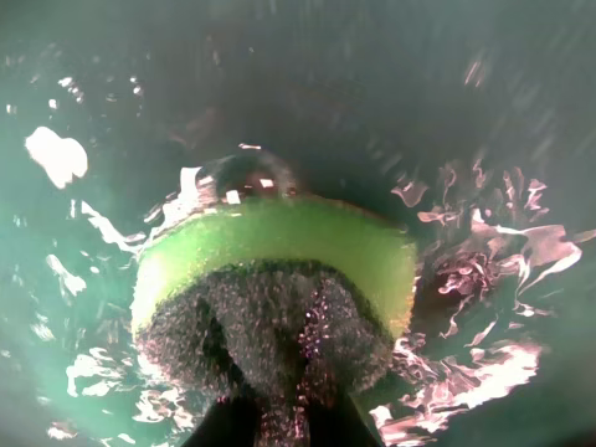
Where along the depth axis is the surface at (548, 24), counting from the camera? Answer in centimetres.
6.8 cm
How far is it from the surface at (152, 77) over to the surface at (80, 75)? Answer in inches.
0.5 in
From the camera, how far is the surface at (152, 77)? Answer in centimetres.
7.0 cm
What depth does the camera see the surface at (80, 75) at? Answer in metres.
0.069 m
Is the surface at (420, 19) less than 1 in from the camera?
no
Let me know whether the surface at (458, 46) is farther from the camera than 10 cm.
no
